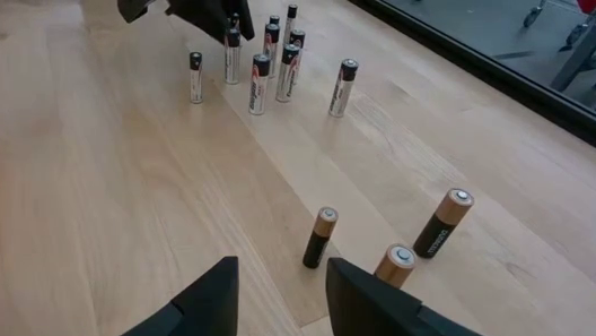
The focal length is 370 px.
[request] If you numbered the small copper-topped dark battery at column 327, row 216 and the smallest battery at column 196, row 58 from left to right, which would get number 1: the smallest battery at column 196, row 58 or the small copper-topped dark battery at column 327, row 216?
[reply] the smallest battery
[request] If the camera focused exactly on the small copper-topped dark battery at column 327, row 216, would the smallest battery at column 196, row 58 be blurred because it lies behind the focus or in front of the focus?
[reply] behind the focus
[request] In a mirror-image copy of this picture, where would the small copper-topped dark battery at column 327, row 216 be relative to the smallest battery at column 196, row 58: right or left?
[reply] left
[request] Towing the small copper-topped dark battery at column 327, row 216 and the smallest battery at column 196, row 58 away from the lens together, is the smallest battery at column 196, row 58 the trailing one?
[reply] no
[request] Sliding a ruler held flat across the picture from its bottom edge upward, which of the small copper-topped dark battery at column 327, row 216 or the smallest battery at column 196, row 58 does the ruler reach first?
[reply] the small copper-topped dark battery
